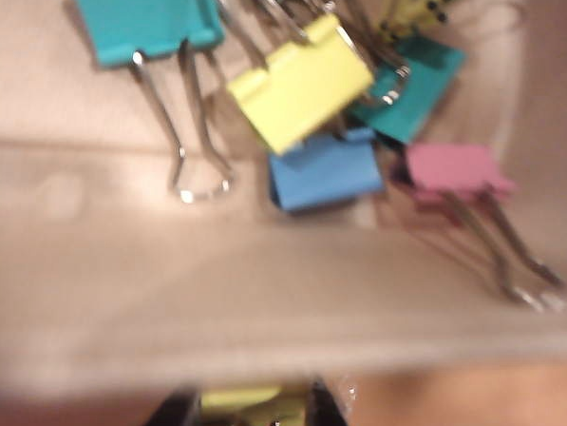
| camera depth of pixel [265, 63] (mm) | 87 |
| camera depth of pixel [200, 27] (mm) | 88 |
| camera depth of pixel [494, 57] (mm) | 110 |
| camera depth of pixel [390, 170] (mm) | 108 |
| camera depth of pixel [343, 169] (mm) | 99 |
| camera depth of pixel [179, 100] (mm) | 95 |
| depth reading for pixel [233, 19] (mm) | 89 |
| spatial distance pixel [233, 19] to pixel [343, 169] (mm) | 40 |
